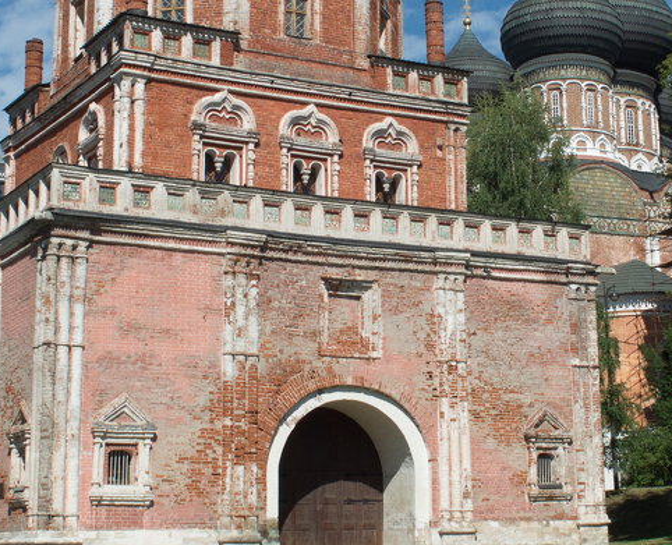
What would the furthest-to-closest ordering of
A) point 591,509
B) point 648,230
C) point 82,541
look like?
point 648,230
point 591,509
point 82,541

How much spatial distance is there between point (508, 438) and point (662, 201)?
34.1m

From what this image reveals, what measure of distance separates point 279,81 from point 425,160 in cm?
380

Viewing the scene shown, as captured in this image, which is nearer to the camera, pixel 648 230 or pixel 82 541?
pixel 82 541

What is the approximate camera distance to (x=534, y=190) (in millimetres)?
38989

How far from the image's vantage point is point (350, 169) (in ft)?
92.6

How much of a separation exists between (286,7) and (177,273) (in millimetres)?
7328

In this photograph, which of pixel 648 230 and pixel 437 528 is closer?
pixel 437 528

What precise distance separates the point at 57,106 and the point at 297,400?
29.3 ft

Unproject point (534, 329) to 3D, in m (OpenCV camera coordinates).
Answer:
(3.86, 1.11, 27.00)

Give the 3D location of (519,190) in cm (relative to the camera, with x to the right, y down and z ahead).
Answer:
(518, -233, 3901)

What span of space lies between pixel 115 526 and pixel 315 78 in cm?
1031

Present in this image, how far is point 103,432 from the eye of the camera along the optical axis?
2260cm

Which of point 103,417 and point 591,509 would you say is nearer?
point 103,417

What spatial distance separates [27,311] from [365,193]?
7.95m

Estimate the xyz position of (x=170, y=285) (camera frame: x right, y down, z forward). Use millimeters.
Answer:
(-2844, 214, 23606)

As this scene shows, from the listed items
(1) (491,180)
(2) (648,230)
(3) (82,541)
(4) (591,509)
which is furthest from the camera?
(2) (648,230)

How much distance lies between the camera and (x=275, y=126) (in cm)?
2748

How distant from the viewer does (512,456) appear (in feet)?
86.5

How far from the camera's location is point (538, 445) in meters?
26.6

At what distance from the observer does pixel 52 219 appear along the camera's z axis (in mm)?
22589

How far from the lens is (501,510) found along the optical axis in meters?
26.1

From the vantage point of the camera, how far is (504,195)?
128 ft
